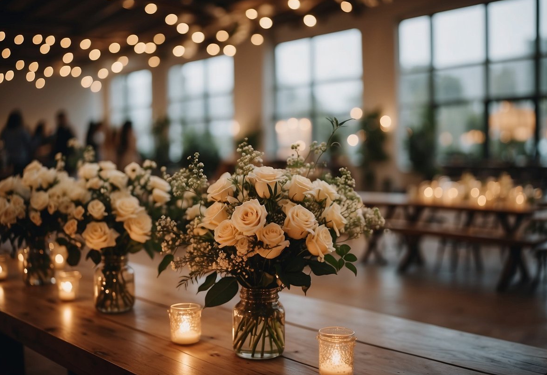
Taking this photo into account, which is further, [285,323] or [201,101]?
[201,101]

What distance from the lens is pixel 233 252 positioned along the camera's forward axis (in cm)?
152

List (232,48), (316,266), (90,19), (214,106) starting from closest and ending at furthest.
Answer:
(316,266) < (232,48) < (90,19) < (214,106)

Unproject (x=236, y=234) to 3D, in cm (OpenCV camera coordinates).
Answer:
(-10, 13, 142)

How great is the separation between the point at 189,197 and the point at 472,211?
4654mm

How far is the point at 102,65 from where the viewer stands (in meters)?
17.8

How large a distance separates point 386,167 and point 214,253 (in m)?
10.6

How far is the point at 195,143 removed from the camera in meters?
15.3

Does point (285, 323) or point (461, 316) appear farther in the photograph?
point (461, 316)

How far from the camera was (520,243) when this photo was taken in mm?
5068

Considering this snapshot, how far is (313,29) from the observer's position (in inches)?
509

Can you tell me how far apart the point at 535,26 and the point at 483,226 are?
4281 mm

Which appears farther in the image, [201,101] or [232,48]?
[201,101]

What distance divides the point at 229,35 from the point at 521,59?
5670 millimetres

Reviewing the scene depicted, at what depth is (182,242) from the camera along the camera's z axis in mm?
1652

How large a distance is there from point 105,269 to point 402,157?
34.4 ft

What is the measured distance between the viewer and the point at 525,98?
33.0 feet

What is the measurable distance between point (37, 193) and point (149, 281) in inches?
26.8

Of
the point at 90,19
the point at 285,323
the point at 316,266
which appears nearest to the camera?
the point at 316,266

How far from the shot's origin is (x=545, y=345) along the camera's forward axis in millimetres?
3603

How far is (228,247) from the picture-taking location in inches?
60.2

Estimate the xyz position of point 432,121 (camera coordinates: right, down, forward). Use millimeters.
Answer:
(3361, -1382, 11032)

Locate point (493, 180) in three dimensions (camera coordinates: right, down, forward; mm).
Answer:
(3235, -103, 7685)
